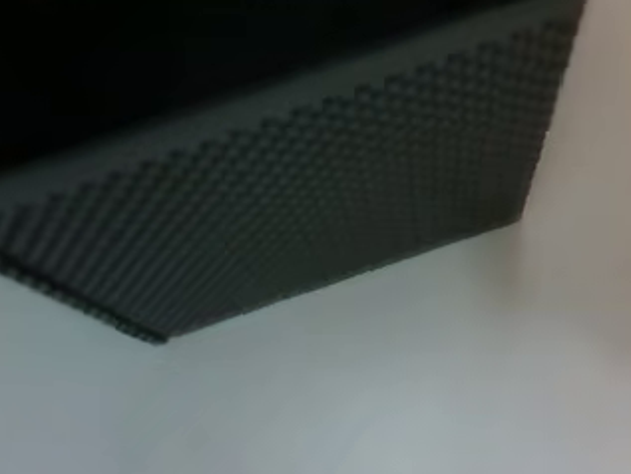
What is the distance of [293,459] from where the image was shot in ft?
0.701

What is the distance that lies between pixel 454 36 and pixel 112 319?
9.4 centimetres

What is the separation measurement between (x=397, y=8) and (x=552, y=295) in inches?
2.36

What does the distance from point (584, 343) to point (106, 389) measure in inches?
3.38

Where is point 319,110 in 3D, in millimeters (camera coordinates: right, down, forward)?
(0, -13, 126)

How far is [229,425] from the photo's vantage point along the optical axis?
216 millimetres

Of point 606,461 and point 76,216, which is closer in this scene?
point 76,216

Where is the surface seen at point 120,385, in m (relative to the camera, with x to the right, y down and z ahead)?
(-0.036, 0.027, 0.220)

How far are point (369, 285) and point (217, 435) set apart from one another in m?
0.038

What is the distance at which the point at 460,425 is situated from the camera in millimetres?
212

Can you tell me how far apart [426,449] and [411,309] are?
0.025 metres

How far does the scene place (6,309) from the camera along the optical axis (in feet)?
0.740

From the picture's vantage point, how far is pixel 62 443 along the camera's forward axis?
219 mm

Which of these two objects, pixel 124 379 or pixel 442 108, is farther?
pixel 124 379

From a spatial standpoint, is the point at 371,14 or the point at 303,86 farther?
the point at 371,14

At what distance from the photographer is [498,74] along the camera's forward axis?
134 millimetres

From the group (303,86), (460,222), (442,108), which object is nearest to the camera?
(303,86)

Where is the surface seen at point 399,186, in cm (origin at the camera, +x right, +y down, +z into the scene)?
(1.2, -0.7, 16.7)

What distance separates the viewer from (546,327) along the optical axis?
0.702 feet

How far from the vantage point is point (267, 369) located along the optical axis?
0.714 ft

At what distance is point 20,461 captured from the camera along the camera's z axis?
21.9 cm

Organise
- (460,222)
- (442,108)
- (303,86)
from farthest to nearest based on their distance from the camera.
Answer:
1. (460,222)
2. (442,108)
3. (303,86)

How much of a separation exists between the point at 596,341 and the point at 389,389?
0.120 ft
